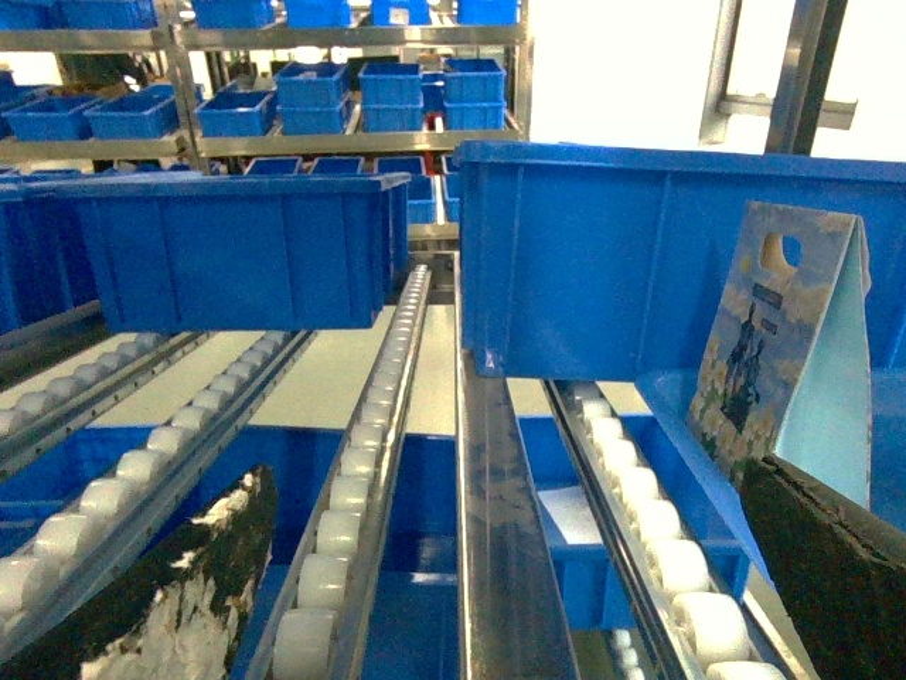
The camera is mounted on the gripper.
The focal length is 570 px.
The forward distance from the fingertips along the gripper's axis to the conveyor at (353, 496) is 17 cm.
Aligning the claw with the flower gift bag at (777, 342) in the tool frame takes 15 cm to the right and 7 cm down.
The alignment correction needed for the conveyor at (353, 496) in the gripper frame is 8 cm to the left and 18 cm down.
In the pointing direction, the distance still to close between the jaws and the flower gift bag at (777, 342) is 17 cm.
